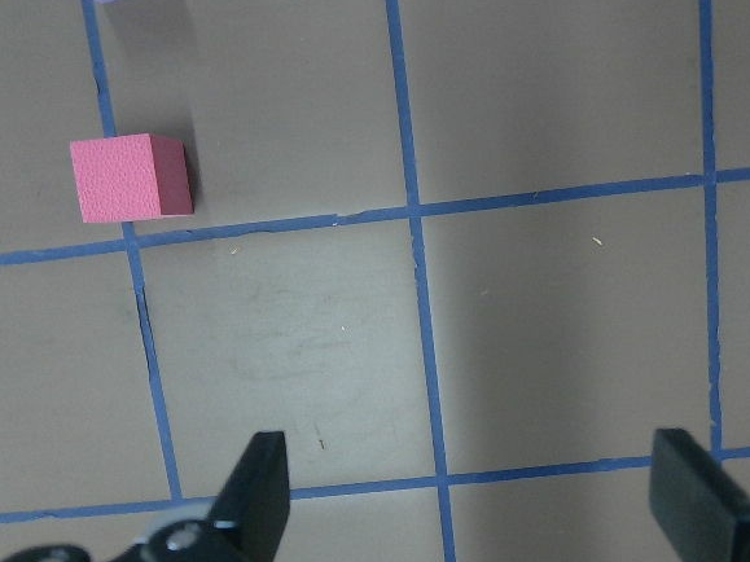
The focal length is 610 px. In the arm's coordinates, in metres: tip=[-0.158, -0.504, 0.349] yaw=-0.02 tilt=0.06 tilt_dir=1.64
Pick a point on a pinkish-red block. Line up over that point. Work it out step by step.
Pinkish-red block: at (131, 178)
Going straight down, the gripper lands at: (451, 278)
Error right in the picture ≈ -0.235 m
Error up in the picture ≈ 0.083 m
Picture right, in the arm's axes = (cos(yaw), sin(yaw)) = (cos(-0.02), sin(-0.02)) = (1.000, -0.020)
Picture up, in the arm's axes = (-sin(yaw), cos(yaw)) = (0.020, 1.000)
Move = error right × picture right + error up × picture up = -0.235 × (1.000, -0.020) + 0.083 × (0.020, 1.000) = (-0.233, 0.088) m
Goal = tip + move = (-0.158, -0.504) + (-0.233, 0.088) = (-0.391, -0.416) m
Length of the move = √((-0.233)² + 0.088²) = 0.249 m
Lined up already (within 0.02 m)? 0.249 ≥ 0.02, so no
